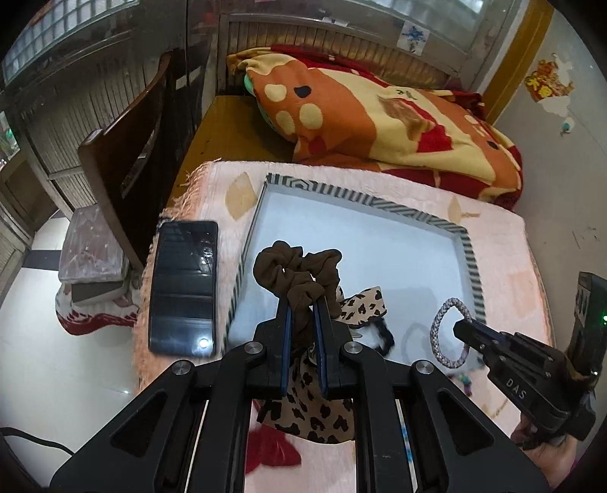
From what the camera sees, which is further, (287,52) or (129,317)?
(129,317)

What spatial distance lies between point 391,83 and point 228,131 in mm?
456

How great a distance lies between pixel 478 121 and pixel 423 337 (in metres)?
0.58

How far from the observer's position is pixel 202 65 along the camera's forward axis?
15.39 inches

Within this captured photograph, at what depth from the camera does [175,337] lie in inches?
7.81

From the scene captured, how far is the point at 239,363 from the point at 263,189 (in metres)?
0.23

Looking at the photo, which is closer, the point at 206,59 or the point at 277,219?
the point at 277,219

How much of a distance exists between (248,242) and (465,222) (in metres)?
0.40

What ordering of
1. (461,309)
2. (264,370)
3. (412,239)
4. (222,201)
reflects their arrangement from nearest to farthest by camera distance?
(264,370) → (461,309) → (222,201) → (412,239)

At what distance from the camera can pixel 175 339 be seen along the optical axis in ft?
0.65

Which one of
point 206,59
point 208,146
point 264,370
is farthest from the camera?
point 206,59

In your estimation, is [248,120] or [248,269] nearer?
[248,269]

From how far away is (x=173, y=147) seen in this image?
536 mm

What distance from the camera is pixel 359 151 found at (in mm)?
325

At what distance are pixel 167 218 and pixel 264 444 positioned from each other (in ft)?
0.91

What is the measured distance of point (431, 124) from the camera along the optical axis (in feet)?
1.03

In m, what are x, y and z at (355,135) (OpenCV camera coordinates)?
(0.074, -0.153, 0.284)

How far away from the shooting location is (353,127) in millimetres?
275

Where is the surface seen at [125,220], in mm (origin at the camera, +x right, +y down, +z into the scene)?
(-271, -42, 286)

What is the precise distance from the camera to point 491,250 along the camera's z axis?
0.36 meters

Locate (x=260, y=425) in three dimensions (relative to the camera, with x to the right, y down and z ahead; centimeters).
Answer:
(-3.9, 17.0, 17.5)

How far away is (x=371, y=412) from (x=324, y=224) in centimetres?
26.5

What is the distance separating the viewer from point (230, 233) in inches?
10.70
